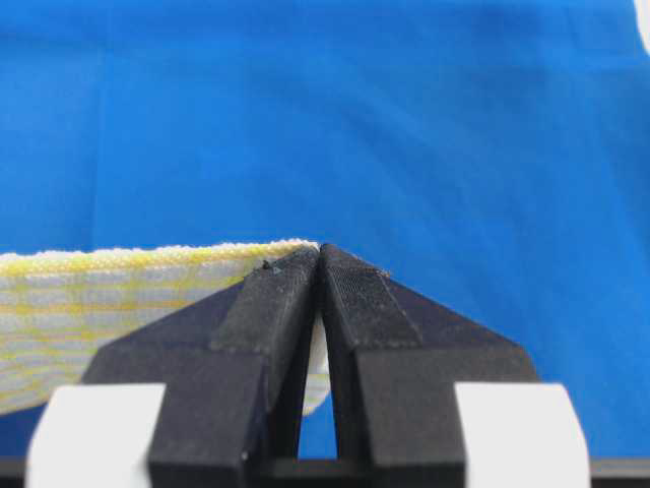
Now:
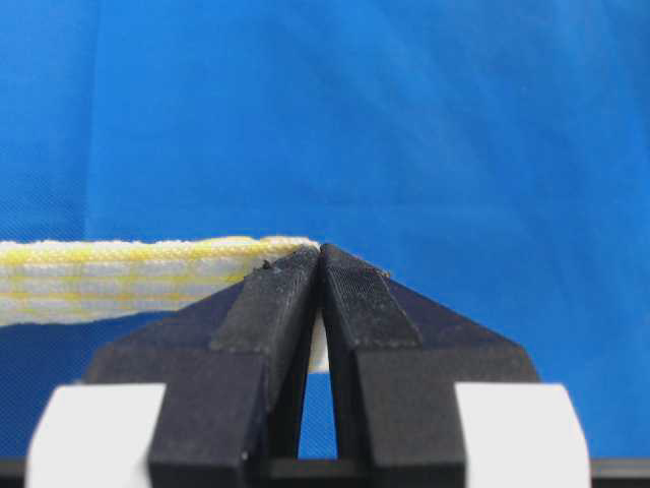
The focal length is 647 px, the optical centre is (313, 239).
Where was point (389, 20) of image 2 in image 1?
[384, 168]
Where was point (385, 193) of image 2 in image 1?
hidden
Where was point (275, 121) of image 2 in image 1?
hidden
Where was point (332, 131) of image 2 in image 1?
hidden
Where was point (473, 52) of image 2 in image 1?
[470, 196]
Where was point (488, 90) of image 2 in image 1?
[486, 237]
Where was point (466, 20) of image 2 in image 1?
[462, 163]
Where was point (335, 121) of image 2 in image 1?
hidden
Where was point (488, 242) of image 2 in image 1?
hidden
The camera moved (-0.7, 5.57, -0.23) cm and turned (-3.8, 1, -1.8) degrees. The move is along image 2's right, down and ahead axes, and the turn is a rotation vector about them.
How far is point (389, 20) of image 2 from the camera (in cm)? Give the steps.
In image 1: (384, 168)
Lens distortion: small
Corrected for the turn = (384, 168) rotated by (3.8, -1, 1.8) degrees = (376, 126)
Parallax in y = 126 - 20 = 106 px
Pixels from centre = 126 - 239 = -113 px
Depth = (focal length * move down - pixels from centre * move ahead) / parallax = (647 * 5.57 - (-113) * (-0.23)) / 106 = (3603.79 - 25.99) / 106 = 3577.8 / 106 = 33.8 cm
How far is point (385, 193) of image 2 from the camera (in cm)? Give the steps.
In image 1: hidden, so can't triangulate
Depth ≈ 29.9 cm
